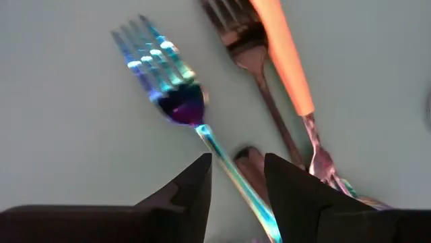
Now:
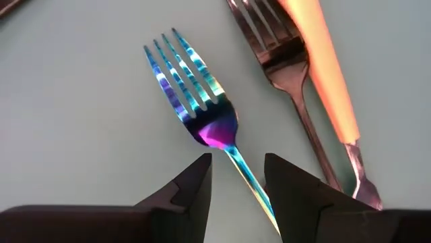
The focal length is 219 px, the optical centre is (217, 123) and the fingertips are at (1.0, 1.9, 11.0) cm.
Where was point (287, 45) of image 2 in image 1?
[248, 28]
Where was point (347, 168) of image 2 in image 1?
[305, 137]
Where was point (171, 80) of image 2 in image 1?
[142, 67]
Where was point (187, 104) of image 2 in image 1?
[158, 87]
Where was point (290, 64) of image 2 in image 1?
[252, 46]
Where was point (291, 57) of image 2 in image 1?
[253, 40]
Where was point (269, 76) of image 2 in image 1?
[233, 57]
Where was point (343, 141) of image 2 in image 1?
[300, 114]
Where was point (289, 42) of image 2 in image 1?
[251, 25]
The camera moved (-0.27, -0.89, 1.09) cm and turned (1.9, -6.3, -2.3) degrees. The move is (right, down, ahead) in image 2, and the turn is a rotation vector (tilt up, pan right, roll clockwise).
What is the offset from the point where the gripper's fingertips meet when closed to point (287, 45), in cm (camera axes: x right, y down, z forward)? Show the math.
Same point in image 1: (248, 28)
Lens distortion: small
Without the rotation = (248, 28) rotated by (-1.9, 6.3, 2.3) degrees = (276, 36)
Parallax in x = 276 - 287 = -11 px
Pixels from centre = 276 - 217 = 59 px
Depth = (focal length · move right - pixels from centre · move ahead) / parallax = (219 · (-0.27) - 59 · 1.09) / (-11) = (-59.13 - 64.31) / (-11) = -123.44 / (-11) = 11.2 cm
Right of the camera = (x - centre x) · depth / focal length = (287 - 217) · 11.2 / 219 = 3.6 cm
Down from the camera = (y - centre y) · depth / focal length = (45 - 123) · 11.2 / 219 = -4.0 cm
From the fingertips = (right, down, depth) - fingertips = (3.6, -4.0, 11.2) - (1.0, 1.9, 11.0) = (2.6, -5.9, 0.2) cm
Is that point where the fingertips would close? no
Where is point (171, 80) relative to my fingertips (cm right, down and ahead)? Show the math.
Same point in image 1: (142, 67)
Lens distortion: small
Without the rotation = (142, 67) rotated by (-1.9, 6.3, 2.3) degrees = (171, 74)
Parallax in y = 74 - 80 = -6 px, too small to triangulate
Depth by eye ≈ 10.9 cm
Right of the camera = (x - centre x) · depth / focal length = (171 - 217) · 10.9 / 219 = -2.3 cm
Down from the camera = (y - centre y) · depth / focal length = (80 - 123) · 10.9 / 219 = -2.1 cm
From the fingertips = (right, down, depth) - fingertips = (-2.3, -2.1, 10.9) - (1.0, 1.9, 11.0) = (-3.3, -4.0, -0.1) cm
Is that point where the fingertips would close? no
